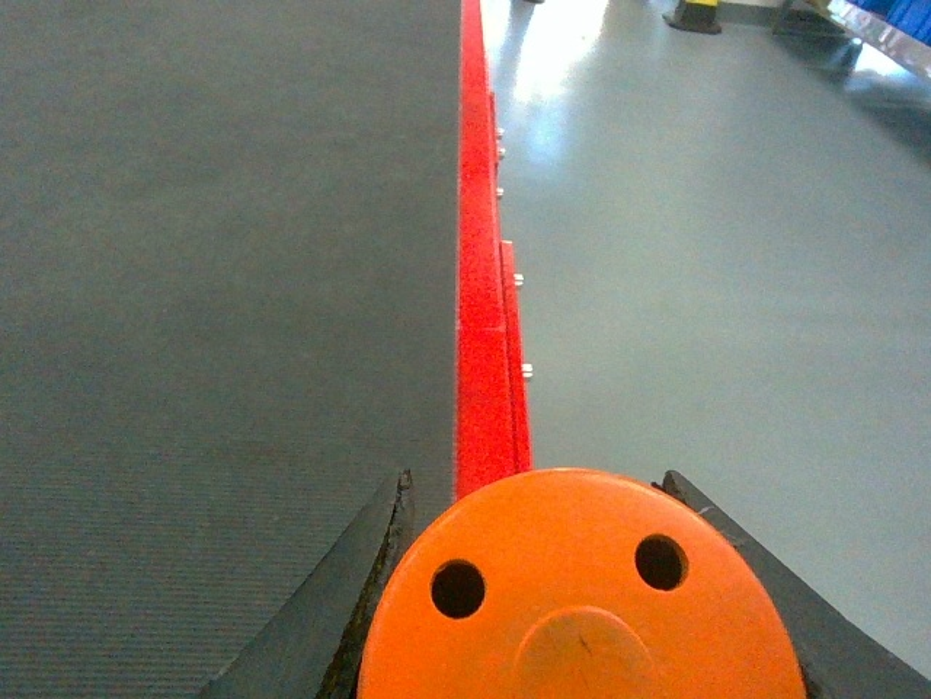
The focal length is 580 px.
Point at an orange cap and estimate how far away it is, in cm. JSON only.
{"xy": [563, 583], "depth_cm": 6.3}
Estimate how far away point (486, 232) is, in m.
0.443
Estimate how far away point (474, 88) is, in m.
0.639
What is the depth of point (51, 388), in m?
0.300
